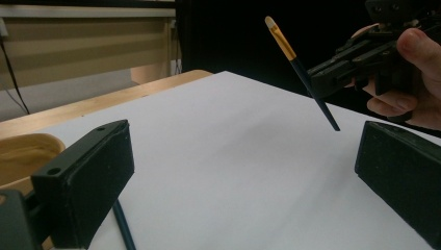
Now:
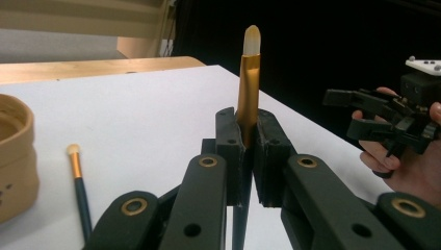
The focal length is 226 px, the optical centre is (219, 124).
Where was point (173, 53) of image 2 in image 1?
[182, 71]
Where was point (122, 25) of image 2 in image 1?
[131, 57]
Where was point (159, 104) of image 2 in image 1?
[175, 118]
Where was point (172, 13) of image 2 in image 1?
[174, 34]
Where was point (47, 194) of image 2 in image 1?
hidden
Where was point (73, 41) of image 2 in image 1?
[92, 82]
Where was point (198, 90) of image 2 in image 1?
[209, 98]
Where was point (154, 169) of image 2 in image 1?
[180, 177]
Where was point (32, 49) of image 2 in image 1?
[59, 97]
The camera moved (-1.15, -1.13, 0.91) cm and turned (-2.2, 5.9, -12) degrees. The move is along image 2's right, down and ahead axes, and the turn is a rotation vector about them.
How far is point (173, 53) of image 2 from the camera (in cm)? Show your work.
Match in image 1: (182, 71)
Lens distortion: small
With the camera's turn undone = (182, 71) rotated by (2.2, -5.9, 12) degrees = (171, 51)
Disparity in x = 171 - 173 = -2 px, too small to triangulate
Estimated depth ≈ 150.5 cm
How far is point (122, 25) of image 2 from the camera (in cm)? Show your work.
Match in image 1: (131, 57)
Lens distortion: small
With the camera's turn undone = (131, 57) rotated by (2.2, -5.9, 12) degrees = (120, 24)
Disparity in x = 120 - 122 = -2 px, too small to triangulate
Estimated depth ≈ 152.6 cm
